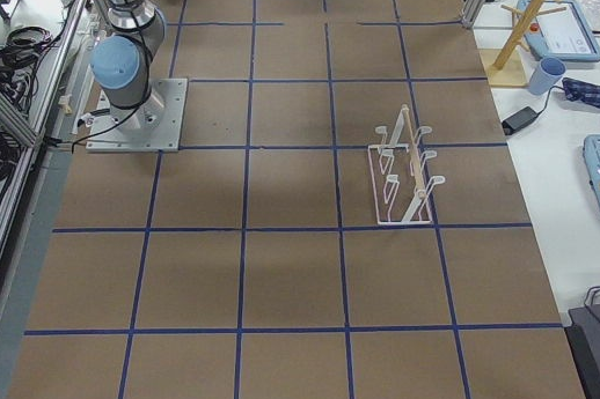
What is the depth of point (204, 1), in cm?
147.2
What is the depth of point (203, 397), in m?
0.882
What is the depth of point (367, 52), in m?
1.351
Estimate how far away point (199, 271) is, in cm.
101.0
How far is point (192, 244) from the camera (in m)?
1.044
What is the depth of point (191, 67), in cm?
131.9
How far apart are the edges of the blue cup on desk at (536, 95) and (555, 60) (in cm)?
11.7
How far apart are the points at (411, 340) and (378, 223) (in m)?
0.277
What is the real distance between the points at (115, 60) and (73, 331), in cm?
63.1
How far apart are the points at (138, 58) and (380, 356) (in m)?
0.893
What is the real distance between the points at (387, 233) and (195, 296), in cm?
48.6
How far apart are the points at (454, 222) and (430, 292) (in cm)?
19.2
